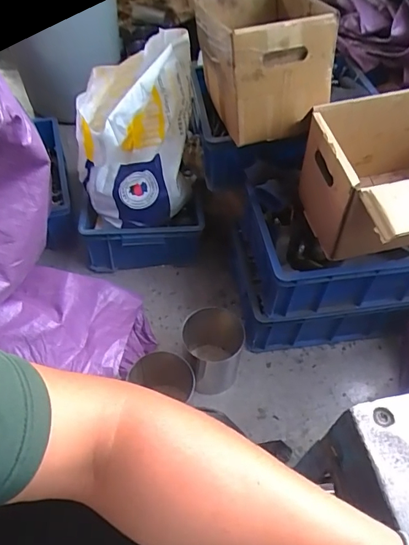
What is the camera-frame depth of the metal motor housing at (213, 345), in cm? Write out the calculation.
Opposite edges: (213, 306), (213, 394)
Physical size across the view ≈ 18.4 cm
Size in pixels = 394 - 306 = 88 px
Focal length ≈ 430 px
Depth = focal length × physical size / size in pixels = 430 × 18.4 / 88 = 89.9 cm
